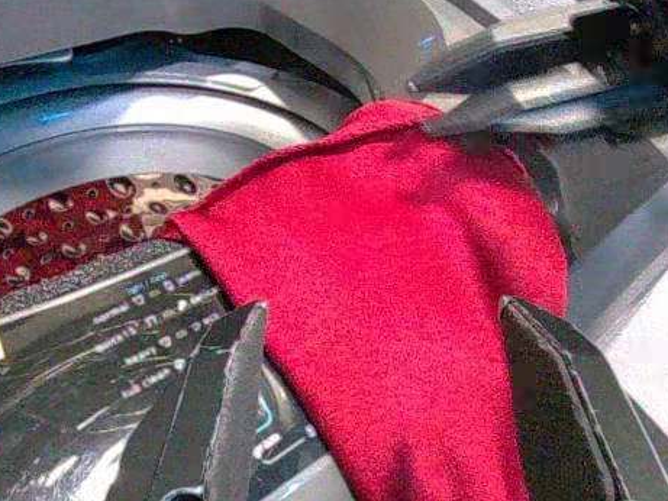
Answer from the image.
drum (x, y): (58, 225)
